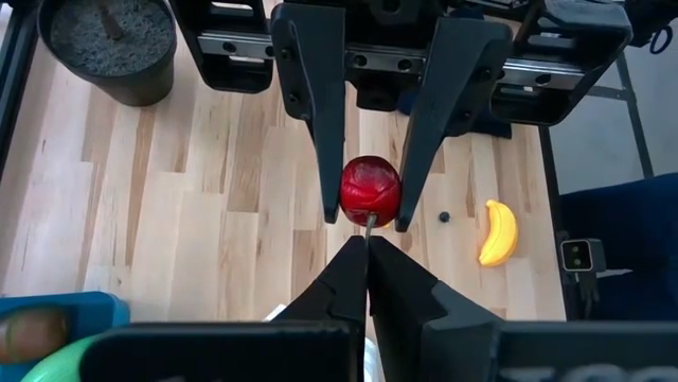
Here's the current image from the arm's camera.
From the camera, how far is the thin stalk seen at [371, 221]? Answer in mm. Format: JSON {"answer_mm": 111}
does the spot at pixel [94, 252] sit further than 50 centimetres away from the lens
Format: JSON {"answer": false}
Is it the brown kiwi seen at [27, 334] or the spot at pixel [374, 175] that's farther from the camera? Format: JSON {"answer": "brown kiwi seen at [27, 334]"}
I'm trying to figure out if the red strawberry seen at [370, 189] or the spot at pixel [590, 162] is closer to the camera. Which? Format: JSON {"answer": "red strawberry seen at [370, 189]"}
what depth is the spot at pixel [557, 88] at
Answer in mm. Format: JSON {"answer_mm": 151}
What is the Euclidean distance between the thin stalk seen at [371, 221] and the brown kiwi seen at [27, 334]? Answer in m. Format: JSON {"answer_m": 0.371}
